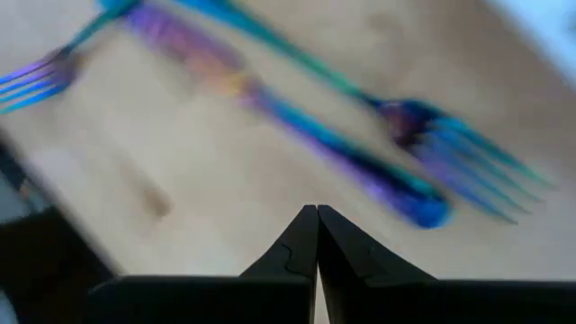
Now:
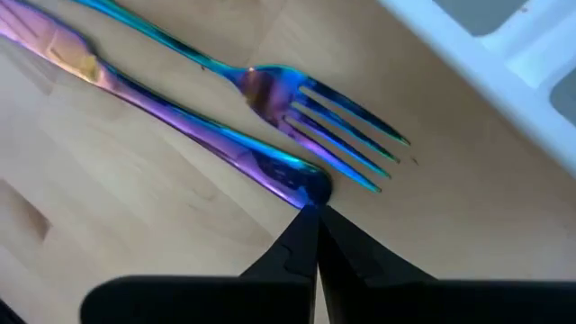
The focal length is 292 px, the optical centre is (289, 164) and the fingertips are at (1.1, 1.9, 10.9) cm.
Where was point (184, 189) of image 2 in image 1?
[313, 199]
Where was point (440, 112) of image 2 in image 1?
out of view
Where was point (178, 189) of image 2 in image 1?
[308, 199]
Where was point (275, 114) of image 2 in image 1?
[410, 142]
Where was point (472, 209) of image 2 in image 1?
out of view
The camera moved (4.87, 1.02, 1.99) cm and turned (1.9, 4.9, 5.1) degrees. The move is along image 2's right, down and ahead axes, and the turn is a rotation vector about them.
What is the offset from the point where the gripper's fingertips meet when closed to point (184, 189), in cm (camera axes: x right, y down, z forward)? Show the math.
Match in image 1: (313, 199)
Lens distortion: small
Corrected for the turn = (313, 199) rotated by (-1.9, -4.9, -5.1) degrees = (292, 208)
Shift in x = 292 - 184 = 108 px
Pixels from centre = 292 - 289 = 3 px
Depth = (focal length * move right - pixels from centre * move ahead) / shift = (292 * 4.87 - 3 * 1.99) / 108 = (1422.04 - 5.97) / 108 = 1416.07 / 108 = 13.1 cm
Right of the camera = (x - centre x) * depth / focal length = (184 - 289) * 13.1 / 292 = -4.7 cm
Down from the camera = (y - centre y) * depth / focal length = (189 - 164) * 13.1 / 292 = 1.1 cm
Offset = (right, down, depth) - fingertips = (-4.7, 1.1, 13.1) - (1.1, 1.9, 10.9) = (-5.8, -0.8, 2.2) cm
If I closed now, would that point be between the fingertips? no
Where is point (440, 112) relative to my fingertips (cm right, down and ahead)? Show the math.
Match in image 1: out of view, so can't triangulate
Depth by eye ~ 10.3 cm
Right of the camera = (x - centre x) * depth / focal length = (440 - 289) * 10.3 / 292 = 5.3 cm
Down from the camera = (y - centre y) * depth / focal length = (112 - 164) * 10.3 / 292 = -1.8 cm
Offset = (right, down, depth) - fingertips = (5.3, -1.8, 10.3) - (1.1, 1.9, 10.9) = (4.2, -3.7, -0.6) cm
If I closed now, would that point be between the fingertips? no
